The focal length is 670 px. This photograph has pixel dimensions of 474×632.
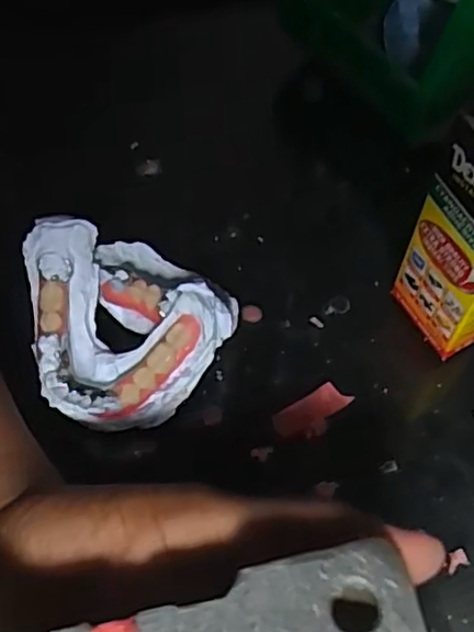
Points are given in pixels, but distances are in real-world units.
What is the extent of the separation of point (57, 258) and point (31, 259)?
0.011 m

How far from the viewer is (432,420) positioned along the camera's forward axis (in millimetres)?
260

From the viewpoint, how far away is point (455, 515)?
241 mm

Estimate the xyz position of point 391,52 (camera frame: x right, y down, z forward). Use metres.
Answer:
(0.074, -0.126, 0.327)

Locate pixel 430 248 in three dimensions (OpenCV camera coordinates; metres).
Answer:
(0.072, -0.025, 0.246)

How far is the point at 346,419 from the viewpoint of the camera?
261mm

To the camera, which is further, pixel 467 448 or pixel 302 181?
pixel 302 181

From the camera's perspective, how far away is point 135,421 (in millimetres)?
253

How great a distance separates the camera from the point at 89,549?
16.6cm

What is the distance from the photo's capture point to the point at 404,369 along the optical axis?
272 mm

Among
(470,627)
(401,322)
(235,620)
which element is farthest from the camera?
(401,322)

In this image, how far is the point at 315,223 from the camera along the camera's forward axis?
0.312 m

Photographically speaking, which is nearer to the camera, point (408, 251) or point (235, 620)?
point (235, 620)

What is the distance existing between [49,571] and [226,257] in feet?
0.558

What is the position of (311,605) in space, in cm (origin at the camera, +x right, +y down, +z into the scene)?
(1.6, 6.3, 13.9)

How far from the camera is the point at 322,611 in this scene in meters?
0.139

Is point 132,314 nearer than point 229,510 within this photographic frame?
No

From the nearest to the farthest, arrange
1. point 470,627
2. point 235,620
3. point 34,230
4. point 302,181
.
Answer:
point 235,620 → point 470,627 → point 34,230 → point 302,181

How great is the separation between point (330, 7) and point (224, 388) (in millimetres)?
190

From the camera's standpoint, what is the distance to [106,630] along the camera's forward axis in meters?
0.135

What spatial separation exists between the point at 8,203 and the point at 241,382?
0.468 ft

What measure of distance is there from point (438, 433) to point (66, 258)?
0.516 feet

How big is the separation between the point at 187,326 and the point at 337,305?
2.89 inches
